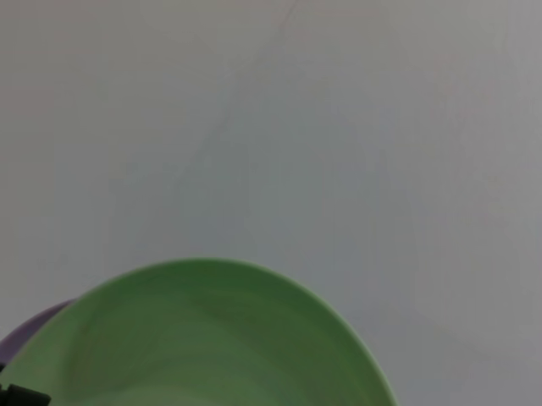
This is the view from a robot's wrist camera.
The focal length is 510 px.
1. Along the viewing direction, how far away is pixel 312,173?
57 centimetres
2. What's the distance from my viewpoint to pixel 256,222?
57 centimetres
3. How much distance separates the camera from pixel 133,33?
58 centimetres
